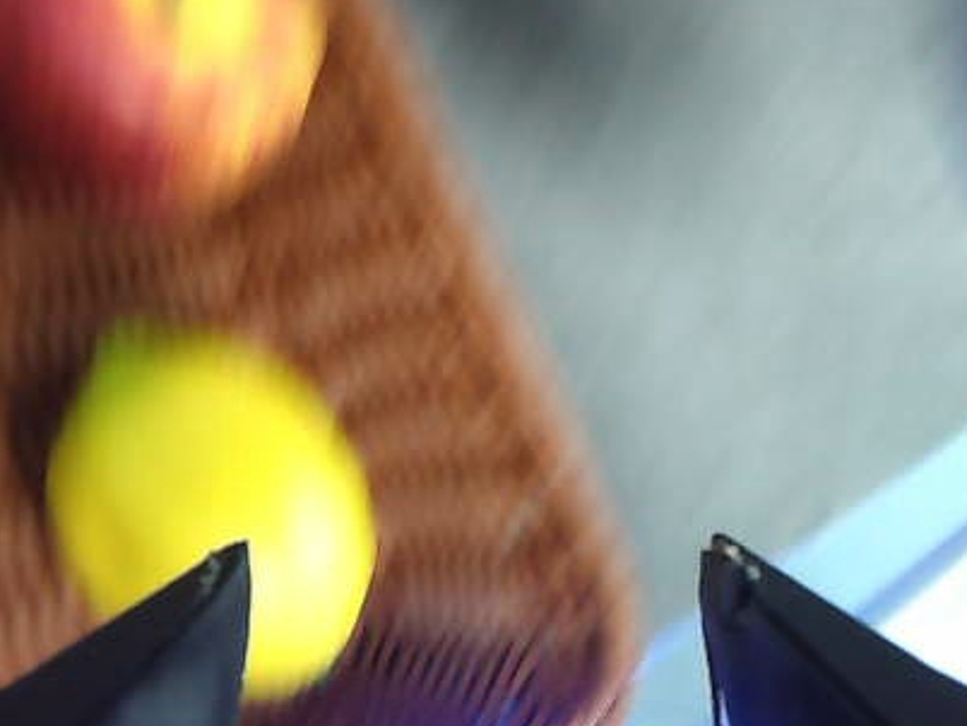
[request] Forward gap along the gripper's axis between gripper tips and the lemon at pixel <210, 484>?
Options: 345 millimeters | 172 millimeters | 86 millimeters
[reply] 86 millimeters
[request] If I wanted my jaws lined up with the lemon at pixel <210, 484>, how far would I slide sideways?
Options: 55 millimeters left | 55 millimeters right
[reply] 55 millimeters left
